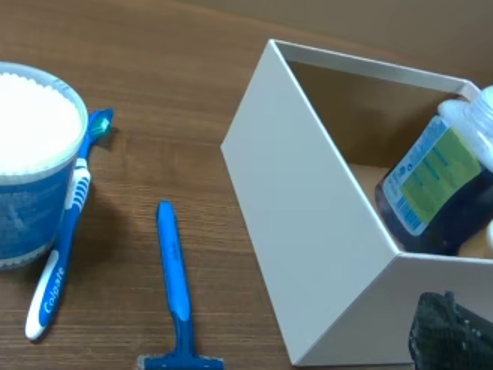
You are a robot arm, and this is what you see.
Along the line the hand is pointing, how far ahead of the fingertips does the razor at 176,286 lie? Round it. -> 14cm
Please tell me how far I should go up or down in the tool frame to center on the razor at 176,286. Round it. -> 12cm down
